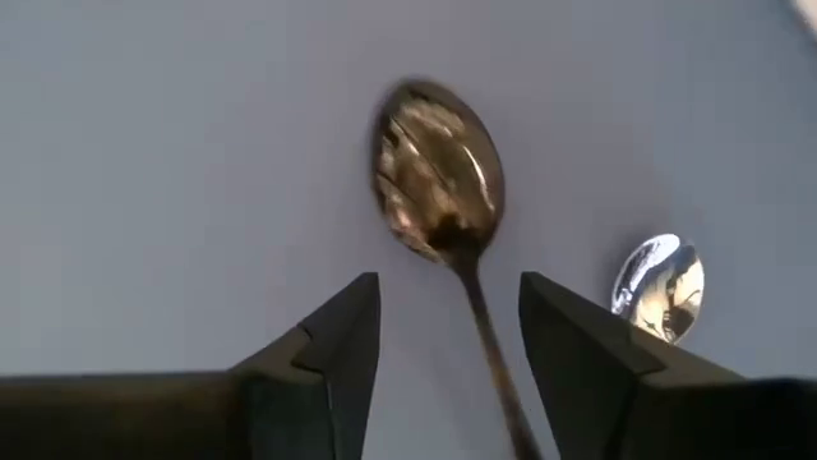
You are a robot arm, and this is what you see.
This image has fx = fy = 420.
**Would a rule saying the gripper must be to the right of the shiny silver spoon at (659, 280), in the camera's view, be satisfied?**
no

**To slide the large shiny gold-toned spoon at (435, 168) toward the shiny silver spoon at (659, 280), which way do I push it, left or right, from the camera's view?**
right

